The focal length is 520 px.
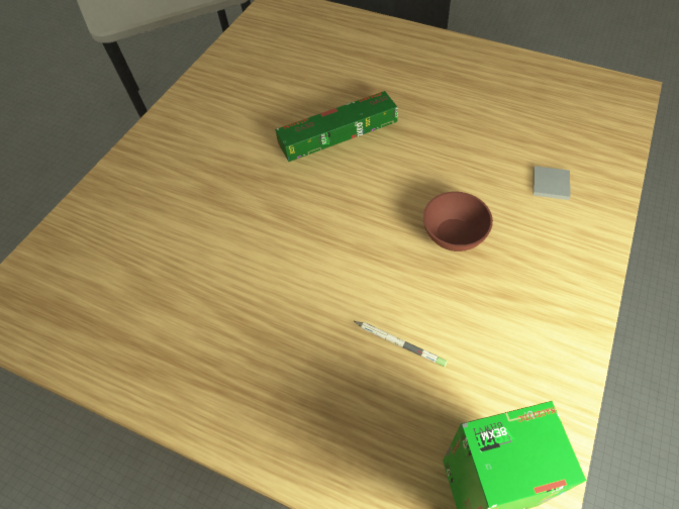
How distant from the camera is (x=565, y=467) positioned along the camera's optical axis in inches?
16.50

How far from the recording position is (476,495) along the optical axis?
442mm

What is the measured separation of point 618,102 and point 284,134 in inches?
22.96

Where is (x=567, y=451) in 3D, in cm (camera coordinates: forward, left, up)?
(42.5, -19.4, -16.8)

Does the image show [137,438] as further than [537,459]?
Yes

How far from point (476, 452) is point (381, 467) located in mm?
178

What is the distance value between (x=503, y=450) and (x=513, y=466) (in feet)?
0.046

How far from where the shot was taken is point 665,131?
1676 millimetres

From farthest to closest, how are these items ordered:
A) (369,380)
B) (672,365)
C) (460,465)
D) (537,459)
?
1. (672,365)
2. (369,380)
3. (460,465)
4. (537,459)

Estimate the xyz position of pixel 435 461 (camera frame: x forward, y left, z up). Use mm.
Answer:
(578, -110, -234)

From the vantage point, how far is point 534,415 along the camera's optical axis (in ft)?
1.456

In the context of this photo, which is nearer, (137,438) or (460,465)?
(460,465)

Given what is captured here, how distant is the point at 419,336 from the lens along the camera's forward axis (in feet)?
2.169

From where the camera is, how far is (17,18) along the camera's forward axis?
87.86 inches

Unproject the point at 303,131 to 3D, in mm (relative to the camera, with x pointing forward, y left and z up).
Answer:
(829, 56, 196)

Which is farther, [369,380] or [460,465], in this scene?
[369,380]

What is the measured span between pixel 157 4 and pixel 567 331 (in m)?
1.336

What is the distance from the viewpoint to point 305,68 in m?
0.969

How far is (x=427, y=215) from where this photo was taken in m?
0.732

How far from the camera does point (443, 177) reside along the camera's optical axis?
31.68 inches

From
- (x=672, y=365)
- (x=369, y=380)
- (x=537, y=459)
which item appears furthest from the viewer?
(x=672, y=365)

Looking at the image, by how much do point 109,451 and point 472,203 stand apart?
1029 mm

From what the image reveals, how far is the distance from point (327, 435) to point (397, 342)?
0.140 m
